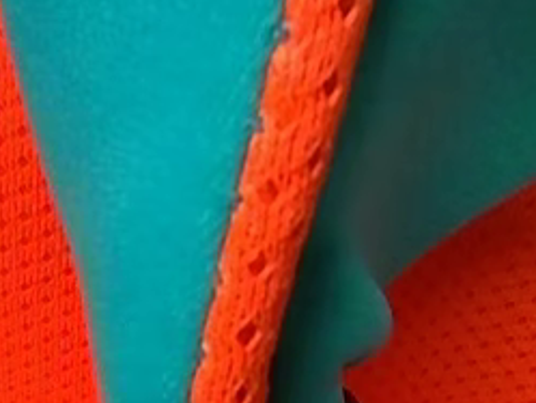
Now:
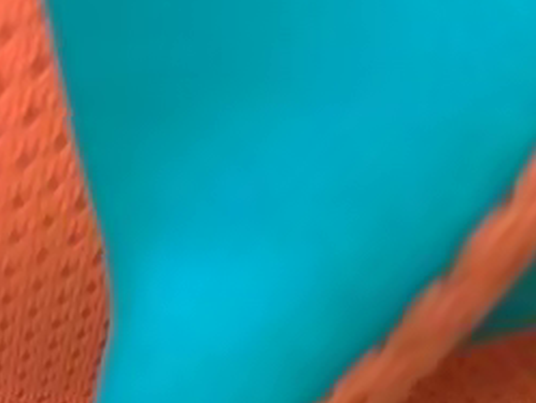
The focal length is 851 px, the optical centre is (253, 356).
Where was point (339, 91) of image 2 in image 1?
out of view
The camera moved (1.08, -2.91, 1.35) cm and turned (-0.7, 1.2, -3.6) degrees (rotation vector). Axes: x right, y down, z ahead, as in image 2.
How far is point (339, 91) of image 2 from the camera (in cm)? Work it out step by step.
Match in image 1: out of view, so can't triangulate
Estimated depth ≈ 6.0 cm
